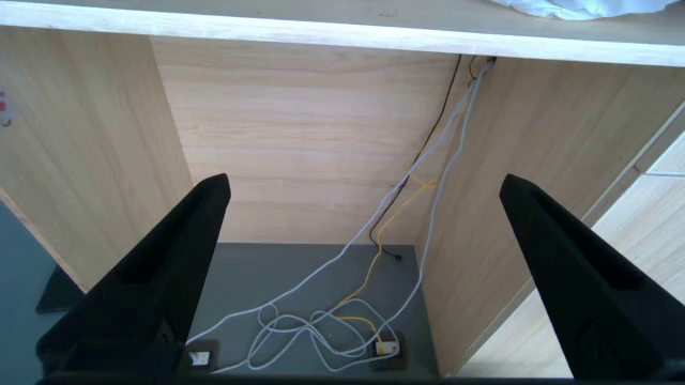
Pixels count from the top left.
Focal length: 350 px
Which one is closer to the lens, the spot at (415, 162) or the spot at (566, 180), in this image?
Pretty sure it's the spot at (566, 180).
Which one is closer to the lens, the spot at (55, 43) or the spot at (434, 257), in this image?
Pretty sure it's the spot at (55, 43).
Which one is closer to the lens, the spot at (510, 273) or the spot at (588, 185), in this image?
Pretty sure it's the spot at (588, 185).
Tell me the distance from the viewpoint to the spot at (337, 354).
It's 110.4 centimetres away.
Quick check: how far is the spot at (337, 354) from the spot at (510, 273)?
Roughly 60.8 centimetres in a straight line.
